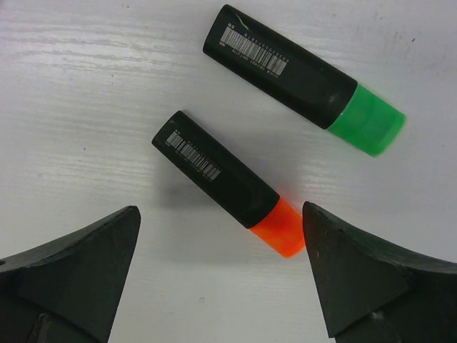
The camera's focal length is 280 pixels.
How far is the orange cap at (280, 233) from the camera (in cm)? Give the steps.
True size: about 2.5 cm
Edges: (269, 245), (299, 214)
Size in the image = sqrt((299 - 269)^2 + (245 - 214)^2) = 43 px
Depth = focal length * true size / size in the image = 280 * 2.5 / 43 = 16.3 cm
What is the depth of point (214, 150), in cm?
14.8
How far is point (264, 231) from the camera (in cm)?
16.1
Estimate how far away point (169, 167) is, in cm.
16.5
